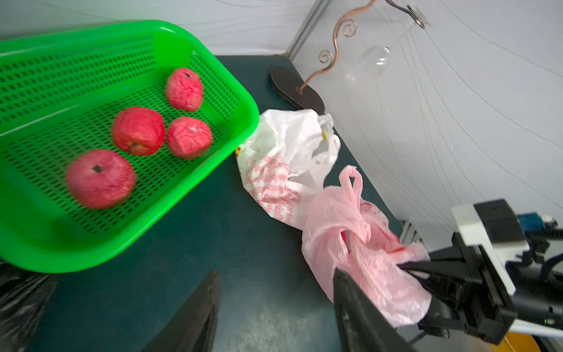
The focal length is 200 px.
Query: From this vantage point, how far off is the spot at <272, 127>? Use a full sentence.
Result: From the viewpoint of this photo, the spot at <272, 127> is 42.8 centimeters away.
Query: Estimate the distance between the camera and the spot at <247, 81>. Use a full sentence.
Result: The spot at <247, 81> is at a depth of 57.1 centimeters.
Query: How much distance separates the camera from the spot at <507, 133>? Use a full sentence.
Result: Looking through the camera, the spot at <507, 133> is about 47.8 centimeters away.
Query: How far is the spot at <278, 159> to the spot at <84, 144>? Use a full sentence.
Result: The spot at <84, 144> lies at a distance from the spot at <278, 159> of about 32.3 centimeters.
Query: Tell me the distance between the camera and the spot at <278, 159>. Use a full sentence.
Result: In this image, the depth of the spot at <278, 159> is roughly 41.8 centimeters.
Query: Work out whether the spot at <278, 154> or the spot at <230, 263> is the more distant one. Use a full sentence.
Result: Of the spot at <278, 154> and the spot at <230, 263>, the one sitting further away is the spot at <278, 154>.
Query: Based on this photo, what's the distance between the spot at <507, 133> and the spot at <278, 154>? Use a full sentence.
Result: Going straight from the spot at <507, 133> to the spot at <278, 154> covers 56.5 centimeters.
